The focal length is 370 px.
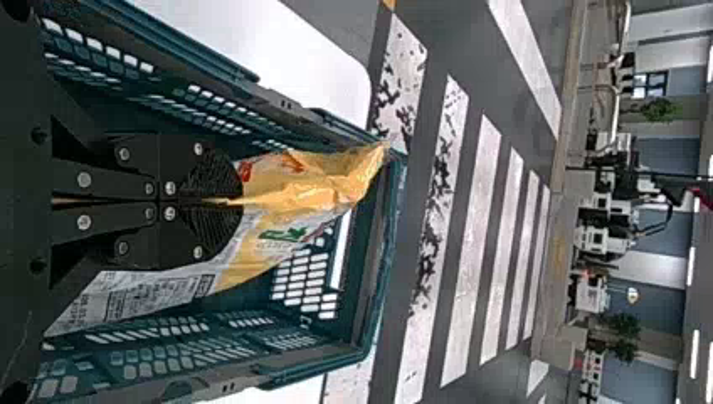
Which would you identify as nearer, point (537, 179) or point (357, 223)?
point (357, 223)

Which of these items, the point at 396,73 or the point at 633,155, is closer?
the point at 396,73

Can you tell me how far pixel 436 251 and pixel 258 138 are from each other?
235.2cm

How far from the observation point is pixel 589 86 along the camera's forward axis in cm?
579.4

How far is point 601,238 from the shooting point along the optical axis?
24.912 ft

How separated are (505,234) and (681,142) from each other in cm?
1136.8

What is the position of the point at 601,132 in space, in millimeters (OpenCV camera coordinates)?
(5436, -1518, 8043)

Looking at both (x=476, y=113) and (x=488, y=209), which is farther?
(x=488, y=209)

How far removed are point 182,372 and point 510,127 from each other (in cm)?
393.7

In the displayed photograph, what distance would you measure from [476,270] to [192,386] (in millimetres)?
3307

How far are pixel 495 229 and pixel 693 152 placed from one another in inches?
460.42

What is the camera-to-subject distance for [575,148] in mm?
6523

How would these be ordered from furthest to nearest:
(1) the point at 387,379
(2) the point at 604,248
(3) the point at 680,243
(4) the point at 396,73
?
(3) the point at 680,243 > (2) the point at 604,248 > (1) the point at 387,379 > (4) the point at 396,73

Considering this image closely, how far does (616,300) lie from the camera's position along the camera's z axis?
12.029 metres

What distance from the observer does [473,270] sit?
3.211m

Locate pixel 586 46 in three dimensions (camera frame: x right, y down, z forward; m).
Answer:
(3.880, -2.609, 6.114)

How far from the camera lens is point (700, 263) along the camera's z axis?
9.782 meters

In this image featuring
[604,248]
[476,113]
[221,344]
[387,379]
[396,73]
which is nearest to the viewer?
[221,344]

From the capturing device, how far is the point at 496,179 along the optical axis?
3.489 meters

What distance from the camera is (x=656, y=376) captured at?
10.916 meters

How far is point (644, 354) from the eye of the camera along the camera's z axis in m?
11.197

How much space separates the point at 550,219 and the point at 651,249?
29.410 feet

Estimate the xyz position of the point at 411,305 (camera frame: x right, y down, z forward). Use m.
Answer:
(0.350, 0.677, 2.345)
